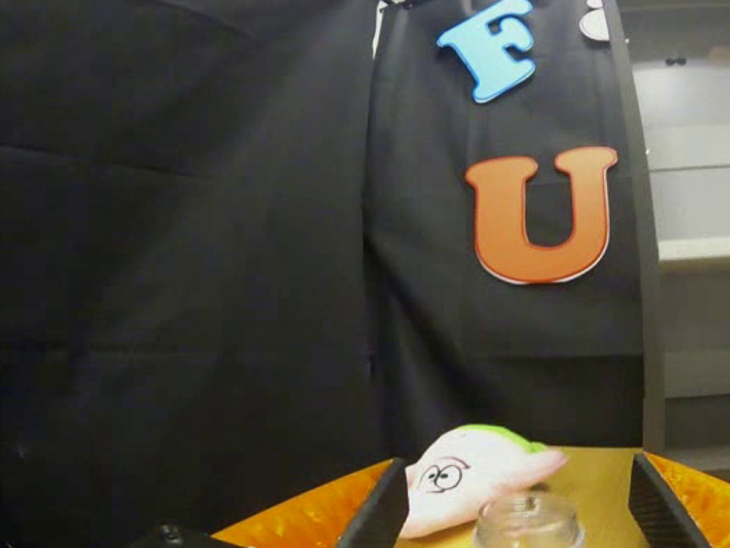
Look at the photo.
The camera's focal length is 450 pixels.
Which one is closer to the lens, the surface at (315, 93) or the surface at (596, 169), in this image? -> the surface at (596, 169)
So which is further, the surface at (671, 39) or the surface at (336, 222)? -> the surface at (336, 222)
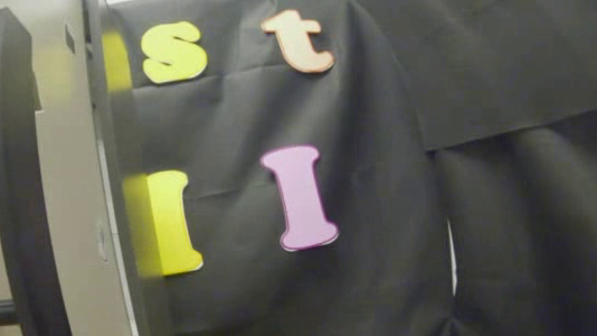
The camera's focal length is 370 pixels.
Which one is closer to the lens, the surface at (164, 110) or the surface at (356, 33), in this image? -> the surface at (164, 110)
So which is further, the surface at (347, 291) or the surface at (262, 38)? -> the surface at (262, 38)
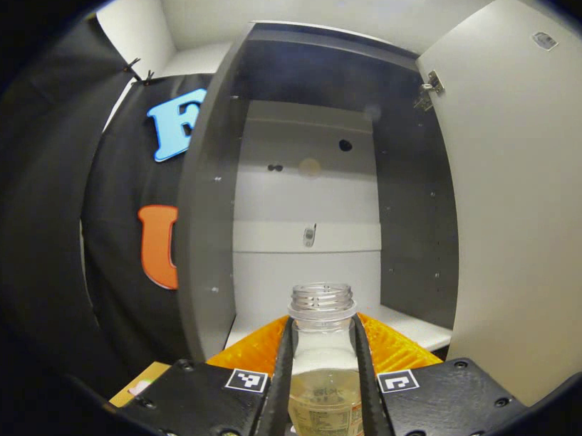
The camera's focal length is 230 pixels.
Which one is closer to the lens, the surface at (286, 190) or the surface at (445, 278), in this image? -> the surface at (445, 278)
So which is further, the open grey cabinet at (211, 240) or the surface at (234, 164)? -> the surface at (234, 164)
